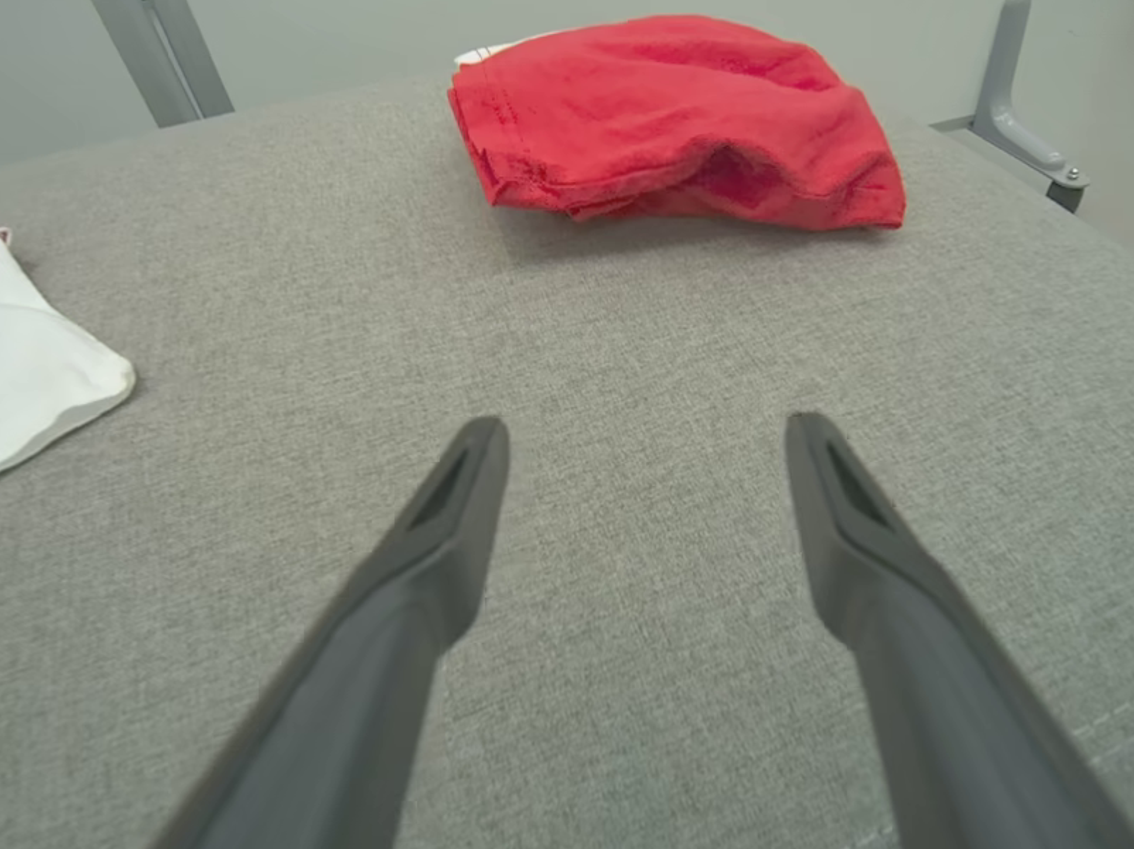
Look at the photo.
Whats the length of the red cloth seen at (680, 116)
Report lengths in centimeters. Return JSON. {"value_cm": 16.1}
